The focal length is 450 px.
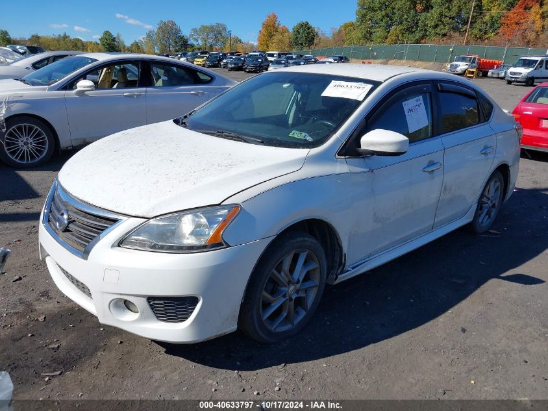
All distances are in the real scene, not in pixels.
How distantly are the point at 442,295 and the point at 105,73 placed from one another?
5.88 meters

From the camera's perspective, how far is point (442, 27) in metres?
69.8

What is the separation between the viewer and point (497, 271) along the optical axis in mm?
4138

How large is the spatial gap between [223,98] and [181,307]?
90.8 inches

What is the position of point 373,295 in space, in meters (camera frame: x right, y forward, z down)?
(0.79, 3.63, 0.72)

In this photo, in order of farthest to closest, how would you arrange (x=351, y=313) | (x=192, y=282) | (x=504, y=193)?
(x=504, y=193) > (x=351, y=313) > (x=192, y=282)

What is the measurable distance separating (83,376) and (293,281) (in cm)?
134

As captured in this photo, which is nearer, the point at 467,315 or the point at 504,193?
the point at 467,315

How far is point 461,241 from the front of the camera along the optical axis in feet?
15.7

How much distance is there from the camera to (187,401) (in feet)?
7.98

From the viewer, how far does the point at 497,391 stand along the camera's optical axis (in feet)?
8.69

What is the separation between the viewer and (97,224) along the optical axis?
253cm

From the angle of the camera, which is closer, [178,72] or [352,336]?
[352,336]

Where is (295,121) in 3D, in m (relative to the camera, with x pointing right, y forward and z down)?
(0.17, 3.45, -0.64)

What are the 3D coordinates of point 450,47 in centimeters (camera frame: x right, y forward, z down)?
(2107, 5414, -1886)

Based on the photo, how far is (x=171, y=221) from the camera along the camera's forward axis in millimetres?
2425

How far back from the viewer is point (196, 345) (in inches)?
114

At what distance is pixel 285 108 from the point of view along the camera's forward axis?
3.72 meters

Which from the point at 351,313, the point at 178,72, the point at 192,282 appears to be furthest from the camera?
the point at 178,72

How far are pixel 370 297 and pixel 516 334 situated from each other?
105 centimetres

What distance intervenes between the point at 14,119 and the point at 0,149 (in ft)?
1.58

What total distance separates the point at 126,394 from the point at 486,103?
426cm
